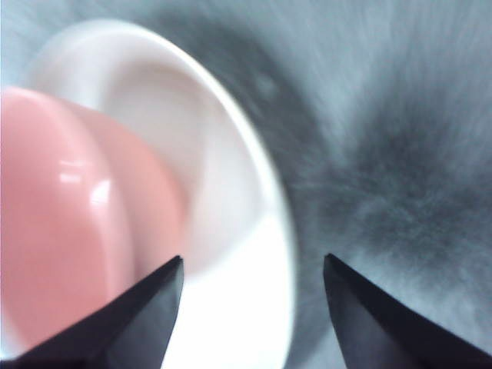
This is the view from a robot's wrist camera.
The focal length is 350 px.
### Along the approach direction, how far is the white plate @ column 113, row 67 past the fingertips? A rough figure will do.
approx. 11 cm

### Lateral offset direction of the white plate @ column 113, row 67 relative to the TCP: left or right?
left

